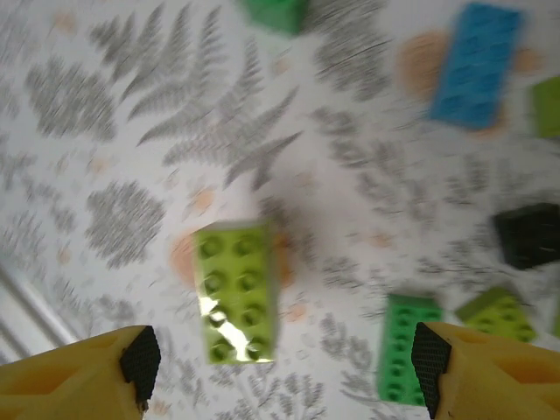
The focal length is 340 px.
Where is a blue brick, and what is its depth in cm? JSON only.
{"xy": [477, 63], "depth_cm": 18.7}
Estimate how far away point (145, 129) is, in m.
0.23
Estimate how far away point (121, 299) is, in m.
0.25
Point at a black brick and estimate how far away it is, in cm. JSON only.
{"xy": [528, 234], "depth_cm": 19.2}
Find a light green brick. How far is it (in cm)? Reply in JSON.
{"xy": [234, 290], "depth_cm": 15.2}
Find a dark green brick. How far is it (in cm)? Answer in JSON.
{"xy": [402, 348], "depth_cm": 20.6}
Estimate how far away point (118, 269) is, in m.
0.24
